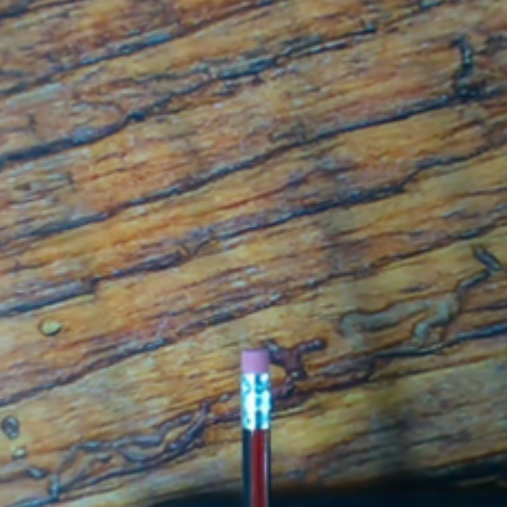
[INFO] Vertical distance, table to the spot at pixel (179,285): 0 millimeters
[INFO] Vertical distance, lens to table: 300 millimeters
